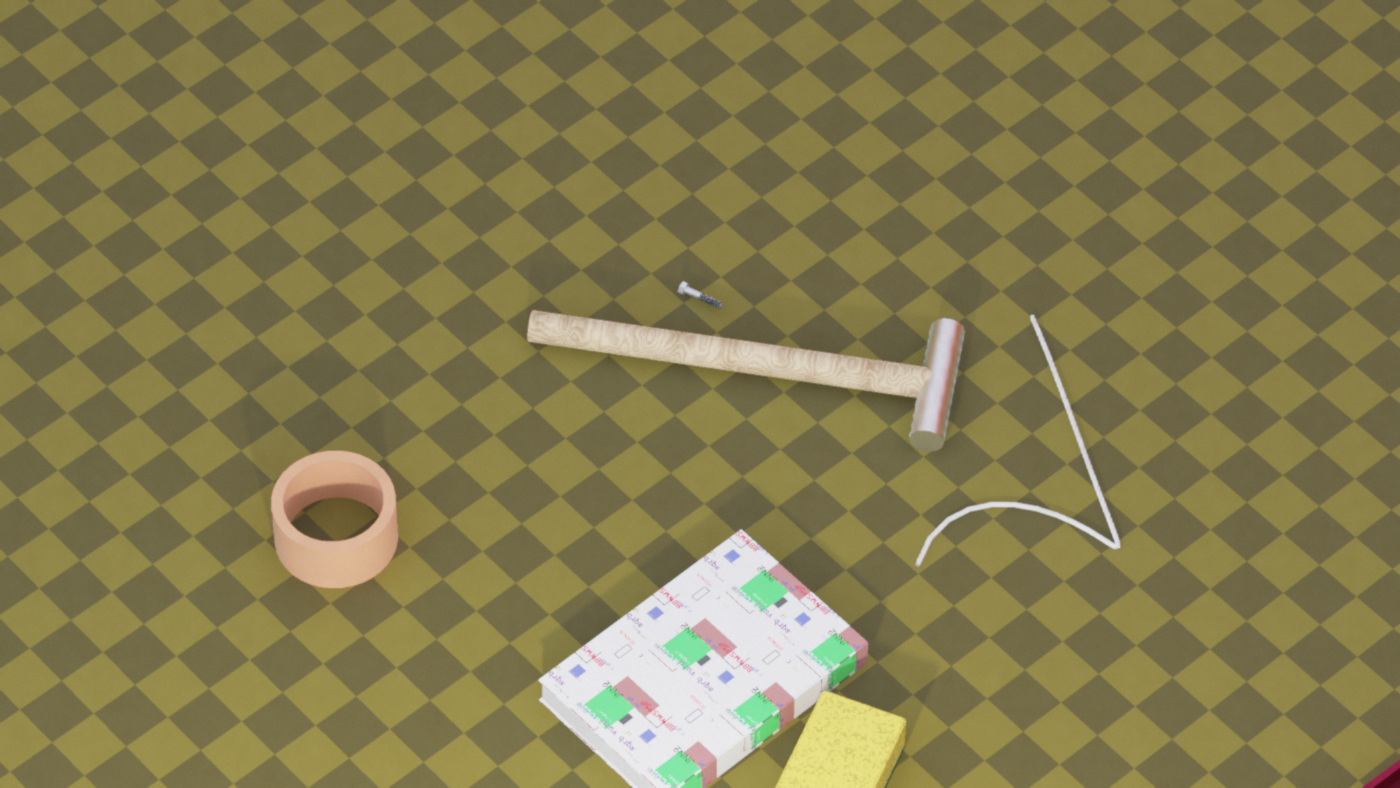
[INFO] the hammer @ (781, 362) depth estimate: 4.36 meters.
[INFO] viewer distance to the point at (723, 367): 4.37 meters.
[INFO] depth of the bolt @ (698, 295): 4.42 meters.
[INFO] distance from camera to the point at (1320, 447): 4.34 meters.
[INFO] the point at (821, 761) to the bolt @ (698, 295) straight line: 0.47 meters.
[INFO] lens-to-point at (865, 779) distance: 4.11 meters.
